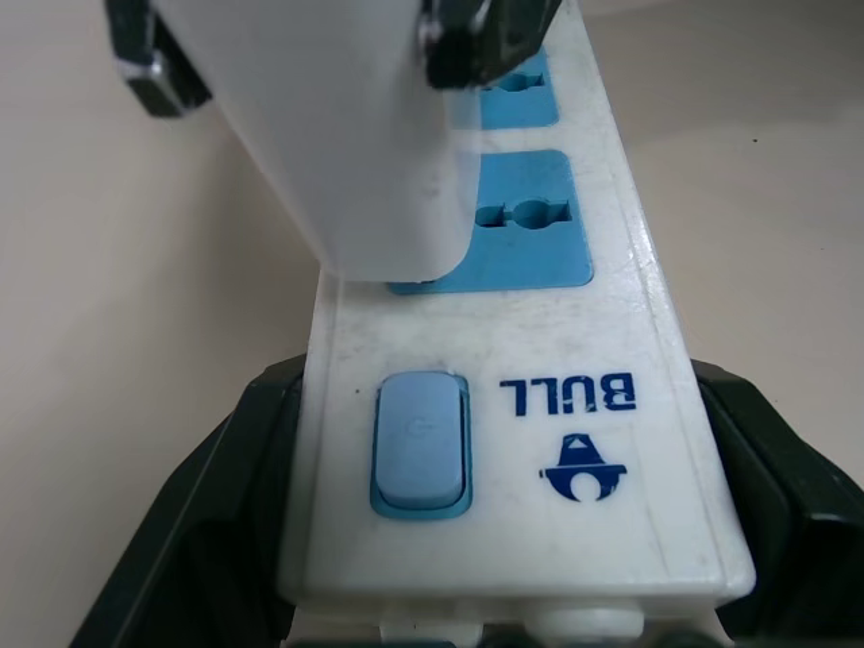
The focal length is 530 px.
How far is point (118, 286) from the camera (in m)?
0.14
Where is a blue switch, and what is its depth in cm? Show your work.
Pixel: (421, 462)
Edges: (420, 371), (420, 519)
Size in pixels = 519 − 371 = 148 px
True size ≈ 1.9 cm
Distance from the camera = focal length × true size ÷ size in pixels = 530 × 1.9 ÷ 148 = 6.8 cm
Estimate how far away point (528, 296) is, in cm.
8.1
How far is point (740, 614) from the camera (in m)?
0.07
